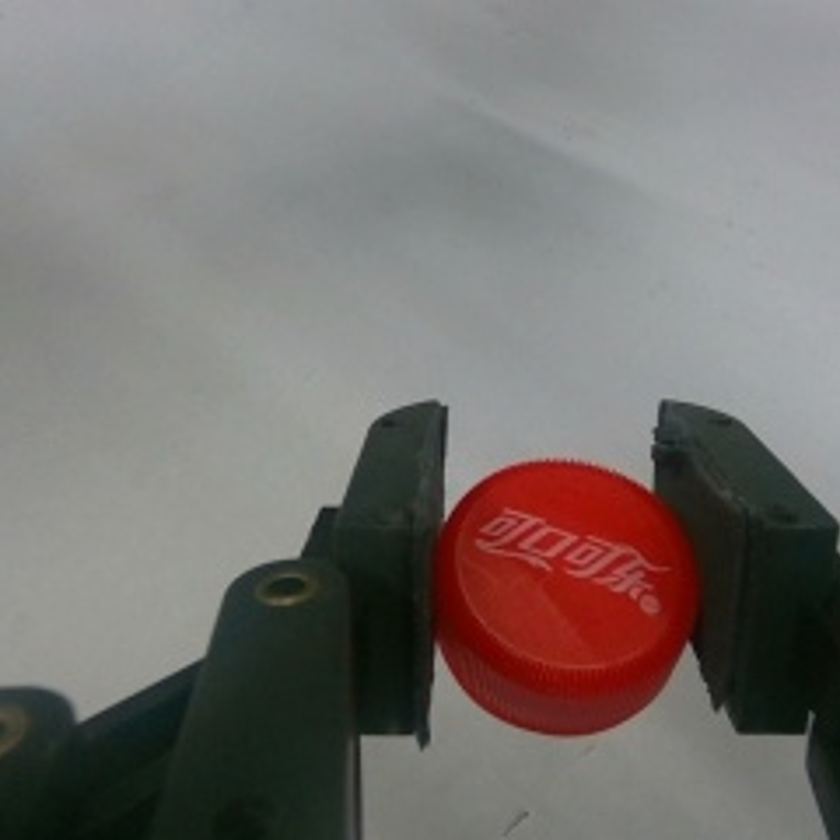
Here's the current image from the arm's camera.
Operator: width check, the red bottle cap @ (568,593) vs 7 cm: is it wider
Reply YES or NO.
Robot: NO
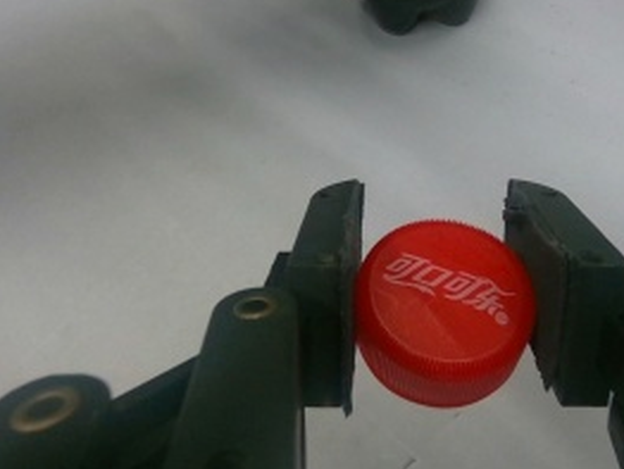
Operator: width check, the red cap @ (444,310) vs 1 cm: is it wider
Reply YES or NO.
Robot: YES
